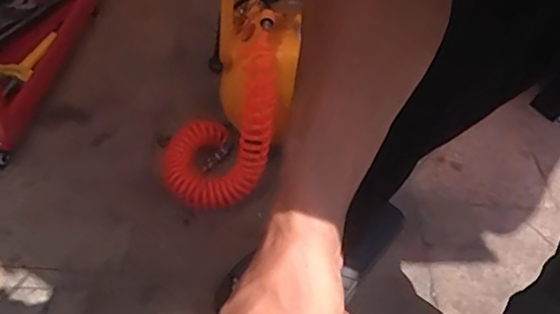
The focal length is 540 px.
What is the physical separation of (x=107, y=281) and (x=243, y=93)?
383 mm

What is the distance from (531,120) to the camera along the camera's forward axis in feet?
4.061

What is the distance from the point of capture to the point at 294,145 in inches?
12.11

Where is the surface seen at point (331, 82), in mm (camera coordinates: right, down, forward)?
(29, -42, 306)

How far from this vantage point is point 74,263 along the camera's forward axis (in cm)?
90.2

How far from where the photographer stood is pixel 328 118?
308mm

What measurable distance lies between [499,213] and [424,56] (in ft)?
2.755

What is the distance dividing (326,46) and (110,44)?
3.459 ft

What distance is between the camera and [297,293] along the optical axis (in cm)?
28.2

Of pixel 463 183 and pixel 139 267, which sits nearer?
pixel 139 267

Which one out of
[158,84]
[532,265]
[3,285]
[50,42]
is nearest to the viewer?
[3,285]

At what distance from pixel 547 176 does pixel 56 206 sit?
97.9 cm

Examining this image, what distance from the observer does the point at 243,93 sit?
90.0 centimetres

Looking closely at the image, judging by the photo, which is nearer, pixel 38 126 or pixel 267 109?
pixel 267 109

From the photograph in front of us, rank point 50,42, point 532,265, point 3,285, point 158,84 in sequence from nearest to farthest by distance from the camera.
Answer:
point 3,285 < point 532,265 < point 50,42 < point 158,84

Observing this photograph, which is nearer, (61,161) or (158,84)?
(61,161)

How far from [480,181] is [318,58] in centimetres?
91.8

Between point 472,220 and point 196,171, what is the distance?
54.5 cm

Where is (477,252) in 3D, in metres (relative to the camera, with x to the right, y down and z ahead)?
(0.366, 0.177, 1.003)

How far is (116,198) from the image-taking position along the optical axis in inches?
39.54

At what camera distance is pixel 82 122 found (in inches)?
44.90

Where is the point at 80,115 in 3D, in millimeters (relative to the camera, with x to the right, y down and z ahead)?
(-419, -88, 1138)

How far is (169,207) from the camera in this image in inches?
39.35
